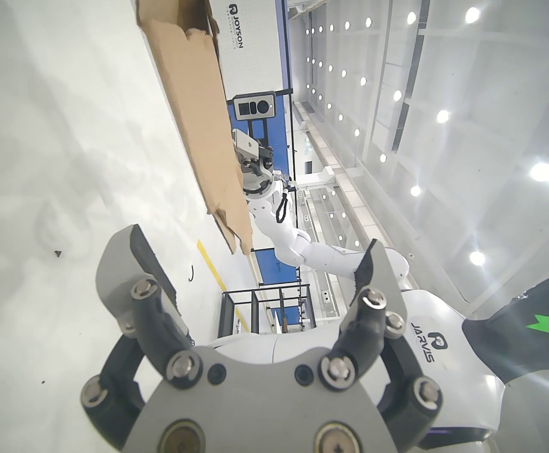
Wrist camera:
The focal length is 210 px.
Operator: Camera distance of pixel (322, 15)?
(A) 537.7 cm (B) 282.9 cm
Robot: A
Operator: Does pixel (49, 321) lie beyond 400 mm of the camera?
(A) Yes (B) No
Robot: B
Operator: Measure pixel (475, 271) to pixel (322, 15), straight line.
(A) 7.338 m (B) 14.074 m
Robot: A
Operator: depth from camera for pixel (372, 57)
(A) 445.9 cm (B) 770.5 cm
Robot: A
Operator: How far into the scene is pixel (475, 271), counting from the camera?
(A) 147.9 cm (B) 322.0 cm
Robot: B
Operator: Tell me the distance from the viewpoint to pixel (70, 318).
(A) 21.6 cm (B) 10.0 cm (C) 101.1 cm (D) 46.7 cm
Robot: A
